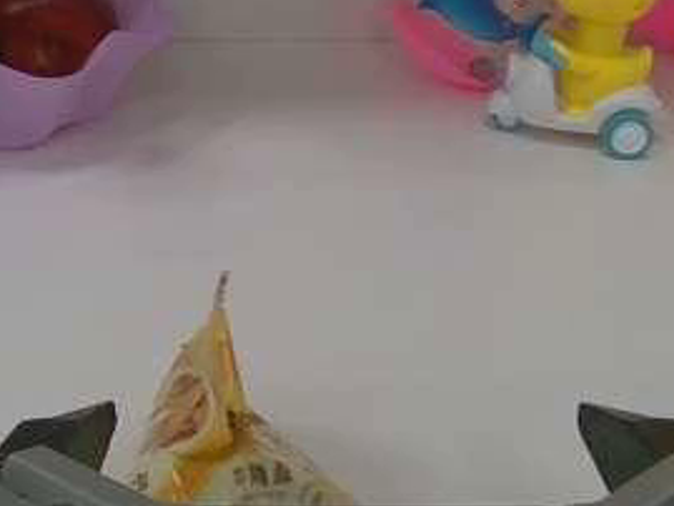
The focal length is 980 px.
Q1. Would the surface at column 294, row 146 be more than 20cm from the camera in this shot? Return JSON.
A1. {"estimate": true}

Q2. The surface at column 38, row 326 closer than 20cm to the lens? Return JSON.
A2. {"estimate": false}

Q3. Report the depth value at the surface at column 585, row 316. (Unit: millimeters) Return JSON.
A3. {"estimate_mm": 375}

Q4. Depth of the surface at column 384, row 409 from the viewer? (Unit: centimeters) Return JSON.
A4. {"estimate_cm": 31.9}

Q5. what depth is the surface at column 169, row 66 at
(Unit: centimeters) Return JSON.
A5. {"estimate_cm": 57.6}

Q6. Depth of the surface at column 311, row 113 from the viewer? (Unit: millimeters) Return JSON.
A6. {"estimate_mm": 531}

